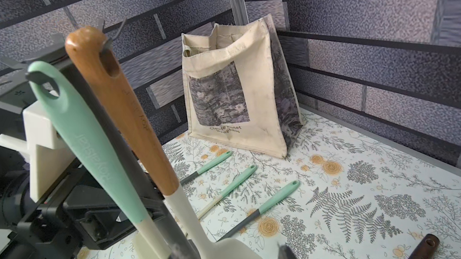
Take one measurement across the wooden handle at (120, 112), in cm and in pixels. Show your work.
True size ≈ 12.3 cm
Opposite edges: (78, 29), (162, 194)
Apparent size = √((162 − 78)² + (194 − 29)²) = 185 px
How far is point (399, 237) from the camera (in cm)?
38.8
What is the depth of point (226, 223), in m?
0.500
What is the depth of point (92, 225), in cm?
20.9
